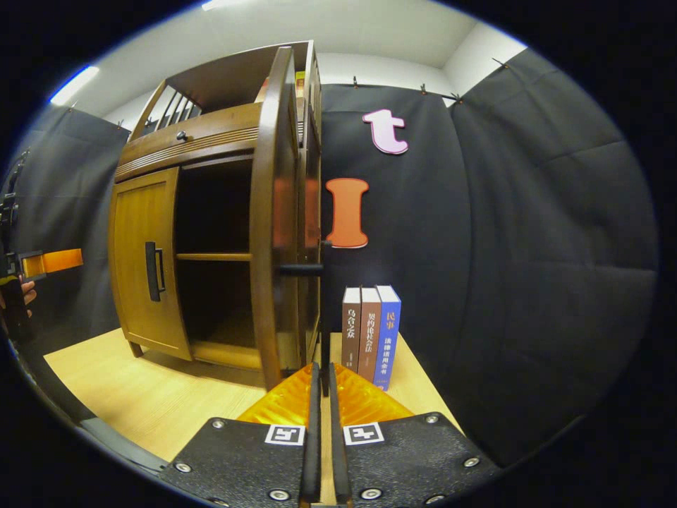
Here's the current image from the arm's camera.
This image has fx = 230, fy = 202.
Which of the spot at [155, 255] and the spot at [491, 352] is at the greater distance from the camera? the spot at [491, 352]
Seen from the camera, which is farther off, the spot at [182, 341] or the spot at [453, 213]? the spot at [453, 213]
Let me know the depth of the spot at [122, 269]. 39.8 centimetres
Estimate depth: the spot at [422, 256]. 86.2 centimetres
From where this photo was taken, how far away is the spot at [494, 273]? 74.1 centimetres
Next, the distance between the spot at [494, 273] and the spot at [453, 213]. 32.6 centimetres
